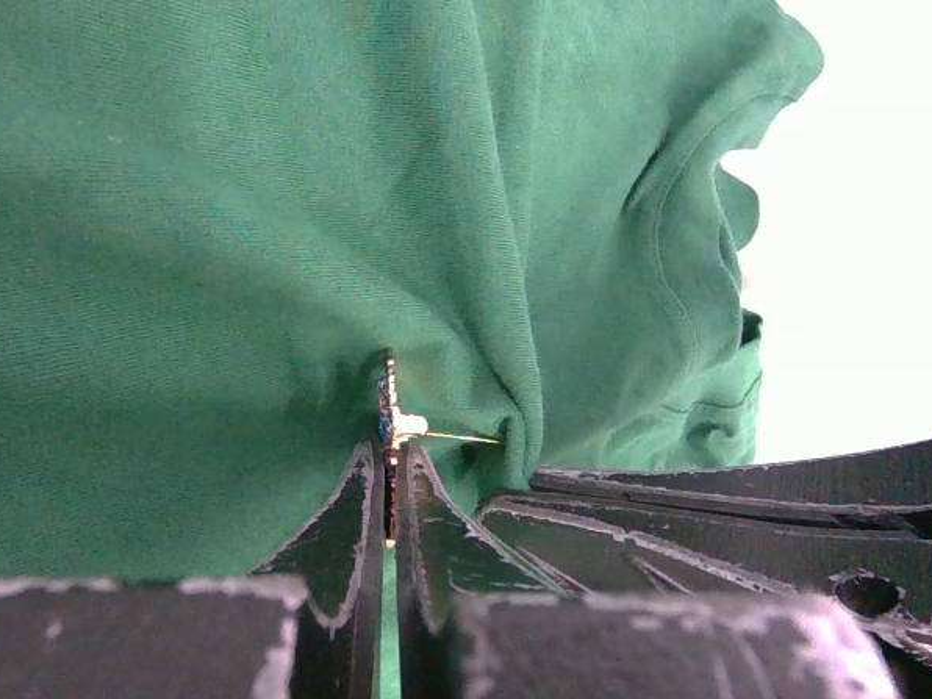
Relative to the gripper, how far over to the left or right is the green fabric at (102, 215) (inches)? 1.8 in to the left
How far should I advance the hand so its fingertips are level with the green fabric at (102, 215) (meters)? about 0.010 m
